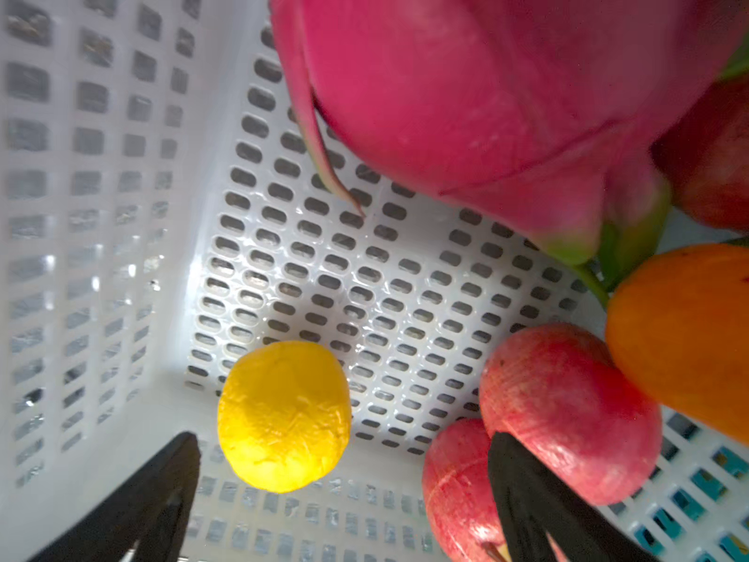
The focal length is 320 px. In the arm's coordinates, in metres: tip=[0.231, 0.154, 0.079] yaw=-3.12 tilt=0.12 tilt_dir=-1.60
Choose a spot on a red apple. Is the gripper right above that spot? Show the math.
Red apple: at (558, 396)
Where the gripper would land: (337, 334)
Error right in the picture ~ 0.076 m
Error up in the picture ~ 0.003 m
Picture right, in the arm's axes = (cos(yaw), sin(yaw)) = (cos(-3.12), sin(-3.12)) = (-1.000, -0.022)
Picture up, in the arm's axes = (-sin(yaw), cos(yaw)) = (0.022, -1.000)
Move = error right * picture right + error up * picture up = 0.076 * (-1.000, -0.022) + 0.003 * (0.022, -1.000) = (-0.076, -0.005) m
Goal = tip + move = (0.231, 0.154) + (-0.076, -0.005) = (0.155, 0.149) m
Distance to move = sqrt((-0.076)**2 + (-0.005)**2) = 0.076 m
Lined up (within 0.02 m)? 0.076 >= 0.02, so no
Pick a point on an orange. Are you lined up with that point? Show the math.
Orange: at (698, 311)
Where the gripper would land: (337, 334)
Error right in the picture ~ 0.088 m
Error up in the picture ~ 0.044 m
Picture right, in the arm's axes = (cos(yaw), sin(yaw)) = (cos(-3.12), sin(-3.12)) = (-1.000, -0.022)
Picture up, in the arm's axes = (-sin(yaw), cos(yaw)) = (0.022, -1.000)
Move = error right * picture right + error up * picture up = 0.088 * (-1.000, -0.022) + 0.044 * (0.022, -1.000) = (-0.087, -0.046) m
Goal = tip + move = (0.231, 0.154) + (-0.087, -0.046) = (0.144, 0.108) m
Distance to move = sqrt((-0.087)**2 + (-0.046)**2) = 0.098 m
Lined up (within 0.02 m)? 0.098 >= 0.02, so no
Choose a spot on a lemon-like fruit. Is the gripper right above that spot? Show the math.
Lemon-like fruit: at (283, 418)
Where the gripper would land: (337, 334)
Error right in the picture ~ -0.021 m
Error up in the picture ~ -0.012 m
Picture right, in the arm's axes = (cos(yaw), sin(yaw)) = (cos(-3.12), sin(-3.12)) = (-1.000, -0.022)
Picture up, in the arm's axes = (-sin(yaw), cos(yaw)) = (0.022, -1.000)
Move = error right * picture right + error up * picture up = -0.021 * (-1.000, -0.022) + (-0.012) * (0.022, -1.000) = (0.021, 0.012) m
Goal = tip + move = (0.231, 0.154) + (0.021, 0.012) = (0.252, 0.166) m
Distance to move = sqrt(0.021**2 + 0.012**2) = 0.024 m
Lined up (within 0.02 m)? 0.024 >= 0.02, so no
